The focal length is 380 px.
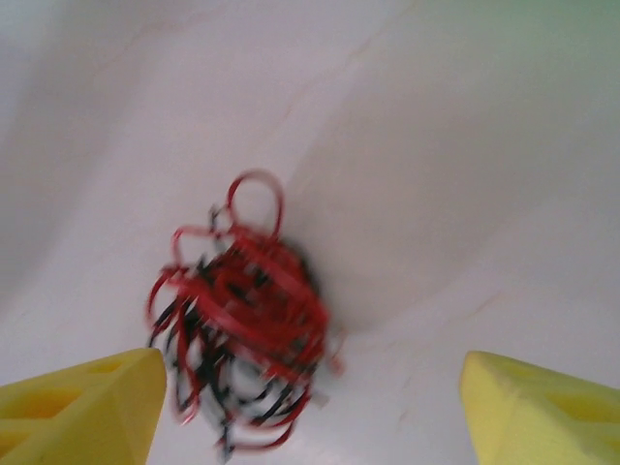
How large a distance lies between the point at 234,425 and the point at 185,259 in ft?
0.359

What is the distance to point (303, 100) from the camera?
0.241 m

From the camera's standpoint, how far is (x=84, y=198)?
11.77 inches

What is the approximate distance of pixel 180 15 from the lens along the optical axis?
0.949 ft

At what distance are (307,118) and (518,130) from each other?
119 mm

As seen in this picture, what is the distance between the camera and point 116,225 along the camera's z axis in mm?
283

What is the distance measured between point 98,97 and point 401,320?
0.293 metres

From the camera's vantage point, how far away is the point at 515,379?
7.5 centimetres

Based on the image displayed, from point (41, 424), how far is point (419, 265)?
175 mm

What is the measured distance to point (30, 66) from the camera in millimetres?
348

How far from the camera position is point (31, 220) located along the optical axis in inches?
12.51

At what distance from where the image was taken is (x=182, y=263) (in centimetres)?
25.7

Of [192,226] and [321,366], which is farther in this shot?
[192,226]

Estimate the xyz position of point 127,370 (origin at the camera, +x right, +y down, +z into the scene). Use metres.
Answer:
(-0.037, 0.029, 0.078)

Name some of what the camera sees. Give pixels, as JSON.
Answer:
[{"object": "cables", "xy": [243, 319]}]

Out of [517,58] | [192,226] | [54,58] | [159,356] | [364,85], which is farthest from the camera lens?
[54,58]

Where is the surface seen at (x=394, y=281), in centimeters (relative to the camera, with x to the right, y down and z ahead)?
(4.7, 2.6, 20.5)

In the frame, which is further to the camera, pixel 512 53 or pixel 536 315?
pixel 512 53
